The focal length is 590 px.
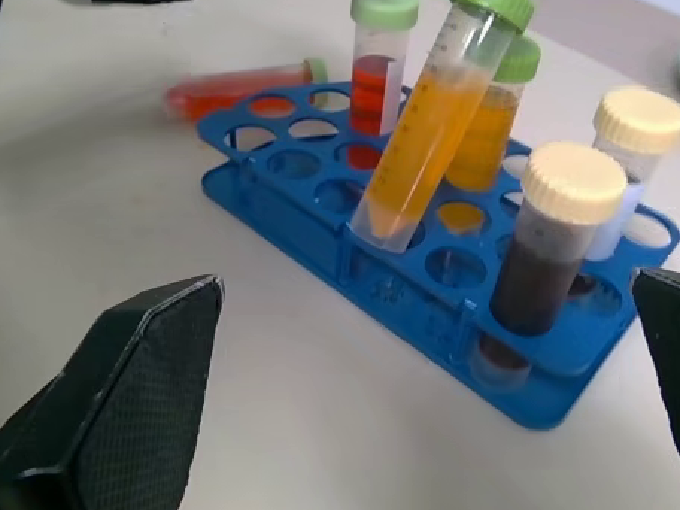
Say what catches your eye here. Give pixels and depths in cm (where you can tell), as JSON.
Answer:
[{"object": "red-orange tube", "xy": [234, 90]}, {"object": "red tube", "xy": [375, 66], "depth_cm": 30.7}, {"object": "tall yellow-orange tube", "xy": [430, 121], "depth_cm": 24.0}]

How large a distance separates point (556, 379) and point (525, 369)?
25 millimetres

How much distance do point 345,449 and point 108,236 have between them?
177 millimetres

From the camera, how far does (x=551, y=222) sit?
0.197 meters

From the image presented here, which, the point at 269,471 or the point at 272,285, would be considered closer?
the point at 269,471

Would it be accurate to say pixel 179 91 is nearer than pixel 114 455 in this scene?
No

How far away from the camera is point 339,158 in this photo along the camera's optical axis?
31.9 centimetres

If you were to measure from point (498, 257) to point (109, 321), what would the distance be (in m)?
0.222

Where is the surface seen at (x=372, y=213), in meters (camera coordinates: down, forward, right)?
(-0.018, 0.261, 0.014)

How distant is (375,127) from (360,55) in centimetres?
4.1

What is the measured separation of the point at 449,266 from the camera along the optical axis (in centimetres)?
27.1

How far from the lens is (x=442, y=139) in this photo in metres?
0.242

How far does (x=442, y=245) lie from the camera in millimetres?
270

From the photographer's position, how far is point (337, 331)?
0.285 m

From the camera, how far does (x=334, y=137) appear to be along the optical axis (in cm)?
33.1

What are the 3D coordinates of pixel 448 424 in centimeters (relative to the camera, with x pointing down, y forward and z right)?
(7.3, 25.1, 4.6)

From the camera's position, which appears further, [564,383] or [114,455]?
[564,383]

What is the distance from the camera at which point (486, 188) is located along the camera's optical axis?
0.992 ft
